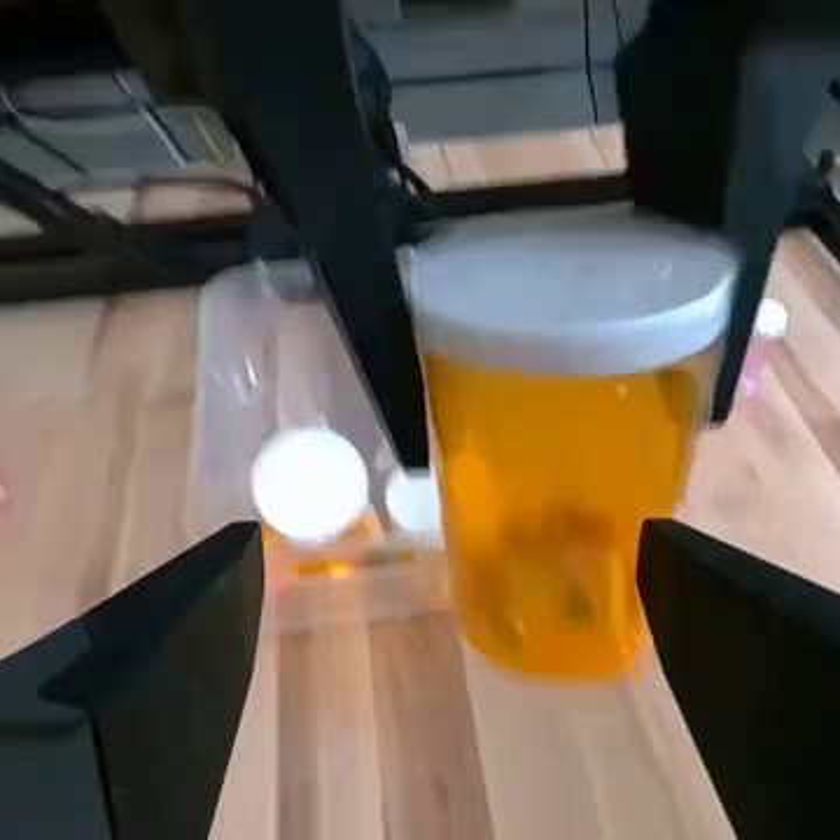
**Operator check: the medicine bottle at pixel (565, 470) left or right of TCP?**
Going by the photo, right.

